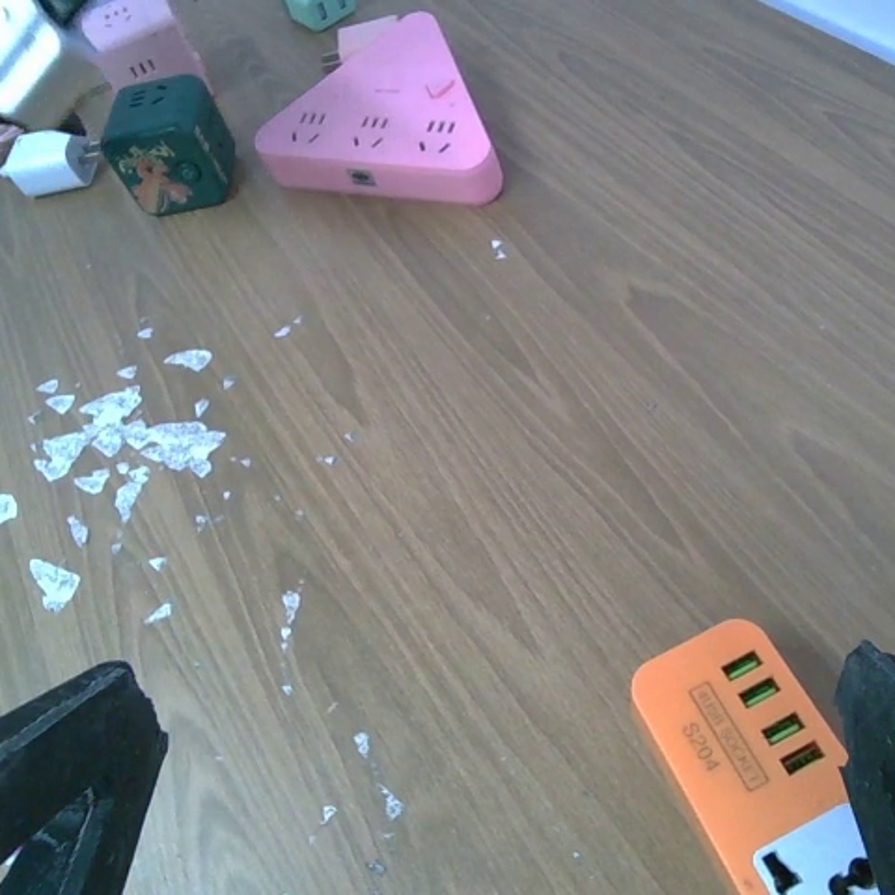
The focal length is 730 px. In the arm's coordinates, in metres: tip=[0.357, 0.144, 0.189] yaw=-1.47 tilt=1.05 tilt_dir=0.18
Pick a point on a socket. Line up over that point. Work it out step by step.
Socket: pixel (390, 125)
Spot straight below the gripper: (574, 837)
Error right in the image ≈ -0.079 m
Error up in the image ≈ 0.357 m
Image right, in the arm's axes = (cos(yaw), sin(yaw)) = (cos(-1.47), sin(-1.47)) = (0.101, -0.995)
Image up, in the arm's axes = (-sin(yaw), cos(yaw)) = (0.995, 0.101)
Move = error right × image right + error up × image up = -0.079 × (0.101, -0.995) + 0.357 × (0.995, 0.101) = (0.347, 0.115) m
Goal = tip + move = (0.357, 0.144) + (0.347, 0.115) = (0.704, 0.259) m
Distance to move = √(0.347² + 0.115²) = 0.366 m
Lined up before the move (within 0.02 m)? 0.366 ≥ 0.02, so no
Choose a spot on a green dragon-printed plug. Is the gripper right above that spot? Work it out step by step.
Green dragon-printed plug: pixel (166, 144)
Spot straight below the gripper: (574, 837)
Error right in the image ≈ -0.209 m
Error up in the image ≈ 0.354 m
Image right, in the arm's axes = (cos(yaw), sin(yaw)) = (cos(-1.47), sin(-1.47)) = (0.101, -0.995)
Image up, in the arm's axes = (-sin(yaw), cos(yaw)) = (0.995, 0.101)
Move = error right × image right + error up × image up = -0.209 × (0.101, -0.995) + 0.354 × (0.995, 0.101) = (0.331, 0.244) m
Goal = tip + move = (0.357, 0.144) + (0.331, 0.244) = (0.688, 0.388) m
Distance to move = √(0.331² + 0.244²) = 0.411 m
Lined up (within 0.02 m)? 0.411 ≥ 0.02, so no
